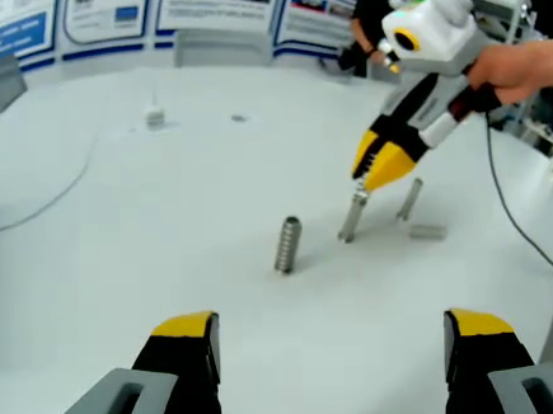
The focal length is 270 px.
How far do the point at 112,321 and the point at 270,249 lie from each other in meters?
0.16

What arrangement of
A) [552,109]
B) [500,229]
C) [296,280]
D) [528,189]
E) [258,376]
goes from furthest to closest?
[552,109] → [528,189] → [500,229] → [296,280] → [258,376]

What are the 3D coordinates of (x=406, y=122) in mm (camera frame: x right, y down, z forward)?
(108, -71, 200)

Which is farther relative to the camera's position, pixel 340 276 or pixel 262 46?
pixel 262 46

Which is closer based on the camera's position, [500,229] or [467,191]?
[500,229]

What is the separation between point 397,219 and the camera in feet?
1.03

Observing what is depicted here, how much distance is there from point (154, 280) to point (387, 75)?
157.9cm

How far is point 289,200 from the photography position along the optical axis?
31.9cm

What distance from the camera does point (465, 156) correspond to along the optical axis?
21.91 inches

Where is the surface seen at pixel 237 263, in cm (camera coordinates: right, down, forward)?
(-3.6, 5.0, 23.5)

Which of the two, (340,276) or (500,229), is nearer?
(340,276)

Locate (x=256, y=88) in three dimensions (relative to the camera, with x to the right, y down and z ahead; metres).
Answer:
(-0.068, -0.334, 0.717)

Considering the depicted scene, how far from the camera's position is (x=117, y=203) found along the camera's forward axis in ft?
0.89

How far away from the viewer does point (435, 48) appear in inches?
6.05

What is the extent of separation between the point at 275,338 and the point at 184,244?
0.392 ft

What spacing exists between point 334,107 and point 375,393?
667 mm

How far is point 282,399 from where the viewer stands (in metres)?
0.14

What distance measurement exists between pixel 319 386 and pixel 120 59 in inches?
86.37

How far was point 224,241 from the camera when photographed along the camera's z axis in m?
0.25

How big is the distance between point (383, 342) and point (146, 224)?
24.3cm

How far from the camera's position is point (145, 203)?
278mm

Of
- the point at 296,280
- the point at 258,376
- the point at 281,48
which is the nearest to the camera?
the point at 258,376

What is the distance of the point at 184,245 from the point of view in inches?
9.56
